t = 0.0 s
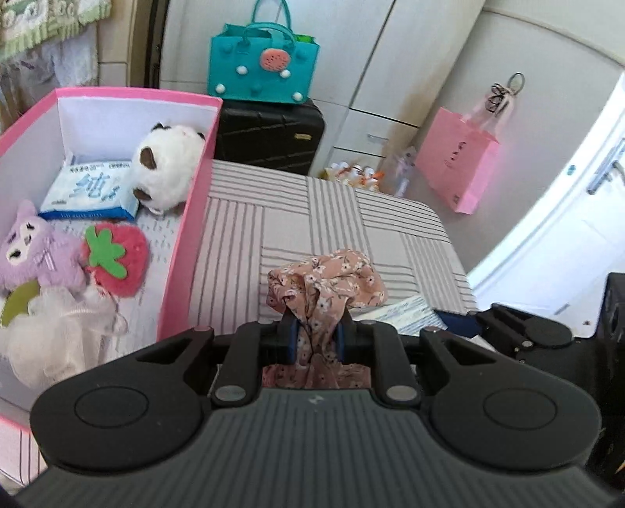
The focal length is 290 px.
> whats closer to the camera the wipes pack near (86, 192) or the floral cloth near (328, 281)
floral cloth
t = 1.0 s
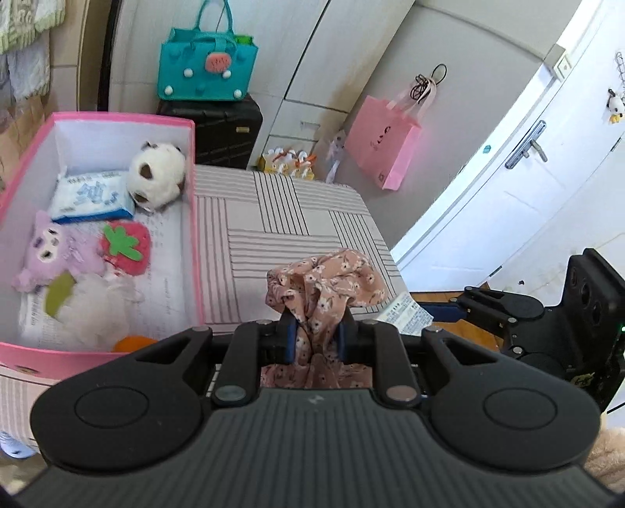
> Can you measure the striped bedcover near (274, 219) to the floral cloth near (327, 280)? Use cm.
30.9
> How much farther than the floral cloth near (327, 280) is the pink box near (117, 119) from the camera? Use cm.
13.5
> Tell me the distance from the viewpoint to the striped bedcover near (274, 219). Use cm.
43.8
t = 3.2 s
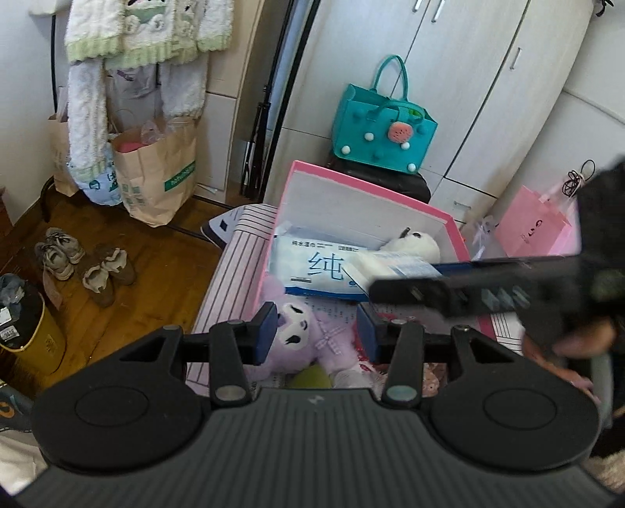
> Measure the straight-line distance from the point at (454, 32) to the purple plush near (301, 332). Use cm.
101.4
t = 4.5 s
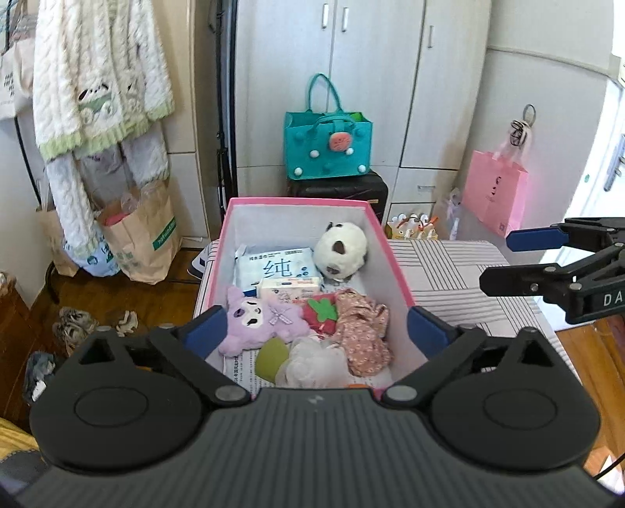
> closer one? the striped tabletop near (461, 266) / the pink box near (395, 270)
pink box
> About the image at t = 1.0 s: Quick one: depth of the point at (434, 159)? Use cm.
88.0
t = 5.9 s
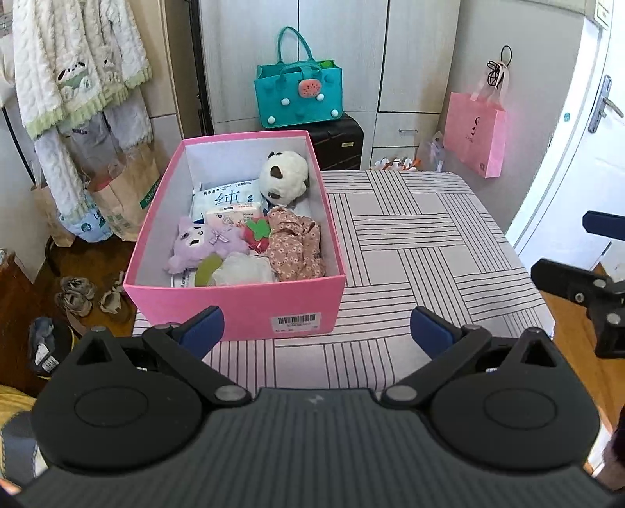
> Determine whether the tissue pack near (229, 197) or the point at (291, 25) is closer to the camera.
tissue pack near (229, 197)
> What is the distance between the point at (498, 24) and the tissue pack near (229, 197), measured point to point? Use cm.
113.6
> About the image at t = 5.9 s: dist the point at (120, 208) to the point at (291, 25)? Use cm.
92.9
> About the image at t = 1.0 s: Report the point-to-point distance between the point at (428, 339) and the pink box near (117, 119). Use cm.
38.3
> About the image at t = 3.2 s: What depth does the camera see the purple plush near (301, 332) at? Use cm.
23.9
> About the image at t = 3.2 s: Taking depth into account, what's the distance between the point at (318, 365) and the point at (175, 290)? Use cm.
89.1
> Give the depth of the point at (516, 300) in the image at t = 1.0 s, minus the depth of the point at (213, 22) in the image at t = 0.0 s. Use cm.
-45.5
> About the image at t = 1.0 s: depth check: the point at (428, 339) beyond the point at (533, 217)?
No
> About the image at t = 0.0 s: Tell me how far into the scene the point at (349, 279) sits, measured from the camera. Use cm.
15.1
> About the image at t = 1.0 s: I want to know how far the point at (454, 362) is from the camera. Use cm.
6.9
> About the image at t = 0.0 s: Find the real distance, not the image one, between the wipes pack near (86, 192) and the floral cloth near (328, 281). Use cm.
26.3
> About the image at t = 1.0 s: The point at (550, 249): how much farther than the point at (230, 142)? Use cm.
30.8
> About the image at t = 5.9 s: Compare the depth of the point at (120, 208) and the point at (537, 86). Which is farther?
point at (120, 208)
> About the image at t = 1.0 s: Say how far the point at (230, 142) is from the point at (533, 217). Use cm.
138.4
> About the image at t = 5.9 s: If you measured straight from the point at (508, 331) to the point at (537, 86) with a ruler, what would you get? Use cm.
81.6
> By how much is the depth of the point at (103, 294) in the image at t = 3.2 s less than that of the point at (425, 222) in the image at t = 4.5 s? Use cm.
56.4
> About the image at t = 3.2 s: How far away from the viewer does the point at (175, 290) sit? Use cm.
96.3
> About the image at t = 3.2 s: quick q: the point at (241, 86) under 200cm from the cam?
Yes
